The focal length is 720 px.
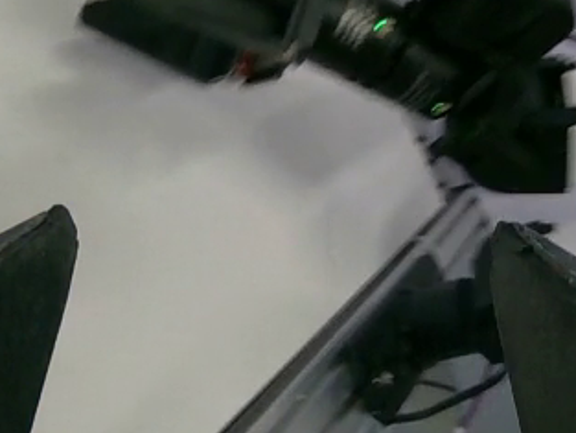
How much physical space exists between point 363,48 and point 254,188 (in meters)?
0.178

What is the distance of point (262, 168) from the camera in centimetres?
54.2

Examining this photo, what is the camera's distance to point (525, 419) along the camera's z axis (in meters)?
0.126

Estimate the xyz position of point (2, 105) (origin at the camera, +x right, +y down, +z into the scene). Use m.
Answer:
(-0.148, -0.058, 0.375)

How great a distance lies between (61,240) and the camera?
145 millimetres

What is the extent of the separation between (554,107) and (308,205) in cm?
22.6

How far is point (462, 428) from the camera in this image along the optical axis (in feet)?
2.151

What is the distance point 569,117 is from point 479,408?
1.290ft

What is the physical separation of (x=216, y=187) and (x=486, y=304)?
227mm

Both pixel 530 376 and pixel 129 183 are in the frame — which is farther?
pixel 129 183

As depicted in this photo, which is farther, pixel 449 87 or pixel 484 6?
pixel 449 87

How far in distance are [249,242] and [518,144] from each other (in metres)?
0.196

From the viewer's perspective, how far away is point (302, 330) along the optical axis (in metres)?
0.526

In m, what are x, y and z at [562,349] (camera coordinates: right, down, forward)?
(0.041, 0.019, 0.107)

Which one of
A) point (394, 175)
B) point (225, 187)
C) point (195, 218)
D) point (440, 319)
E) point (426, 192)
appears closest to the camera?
point (195, 218)

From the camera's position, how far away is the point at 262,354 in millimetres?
484

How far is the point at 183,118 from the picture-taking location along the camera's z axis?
0.485 m

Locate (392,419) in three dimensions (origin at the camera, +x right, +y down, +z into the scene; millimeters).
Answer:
(80, 153, 561)

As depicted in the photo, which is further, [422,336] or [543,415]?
[422,336]

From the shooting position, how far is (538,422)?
119mm

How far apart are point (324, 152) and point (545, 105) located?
0.801 feet

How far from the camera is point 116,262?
0.408m

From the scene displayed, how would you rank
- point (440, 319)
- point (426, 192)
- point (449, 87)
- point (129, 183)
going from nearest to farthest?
1. point (449, 87)
2. point (129, 183)
3. point (440, 319)
4. point (426, 192)
